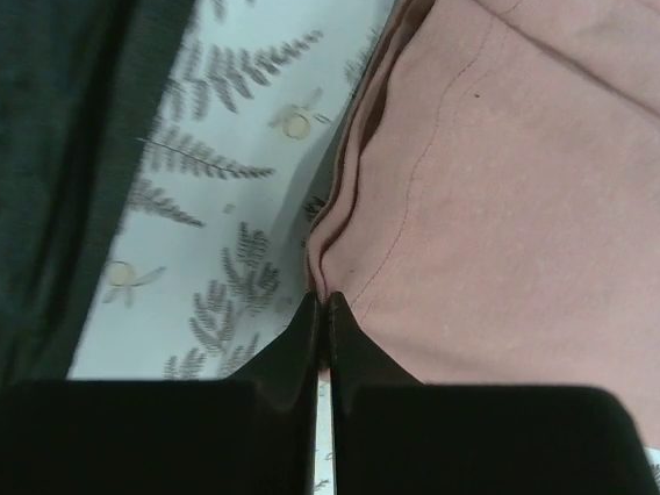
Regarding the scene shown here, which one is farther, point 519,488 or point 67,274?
point 67,274

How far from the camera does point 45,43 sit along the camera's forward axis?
0.391ft

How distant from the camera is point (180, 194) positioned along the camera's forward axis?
0.461 ft

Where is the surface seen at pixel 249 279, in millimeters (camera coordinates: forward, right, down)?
(155, -27, 11)

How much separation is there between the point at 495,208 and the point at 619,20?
0.071m

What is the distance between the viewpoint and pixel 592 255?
17.7cm

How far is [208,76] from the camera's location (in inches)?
5.14

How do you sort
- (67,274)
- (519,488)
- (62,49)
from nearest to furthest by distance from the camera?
(519,488) → (62,49) → (67,274)

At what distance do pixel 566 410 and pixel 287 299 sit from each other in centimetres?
13.3

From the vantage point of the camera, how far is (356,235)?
0.153 metres

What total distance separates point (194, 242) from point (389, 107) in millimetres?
75

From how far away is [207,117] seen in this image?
13.4 cm

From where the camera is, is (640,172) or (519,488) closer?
(519,488)

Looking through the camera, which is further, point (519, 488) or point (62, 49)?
point (62, 49)

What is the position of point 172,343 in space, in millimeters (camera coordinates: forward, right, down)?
(157, -54, 33)

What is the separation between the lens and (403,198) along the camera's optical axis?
153mm

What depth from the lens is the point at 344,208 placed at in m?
0.148

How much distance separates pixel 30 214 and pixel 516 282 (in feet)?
0.544

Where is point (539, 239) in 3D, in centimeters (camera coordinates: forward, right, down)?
(16.9, 7.8, -0.3)

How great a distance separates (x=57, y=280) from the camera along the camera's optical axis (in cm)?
14.2

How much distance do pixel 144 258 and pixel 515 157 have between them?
0.420ft

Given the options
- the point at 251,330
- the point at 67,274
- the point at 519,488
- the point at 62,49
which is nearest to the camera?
the point at 519,488

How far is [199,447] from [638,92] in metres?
0.184
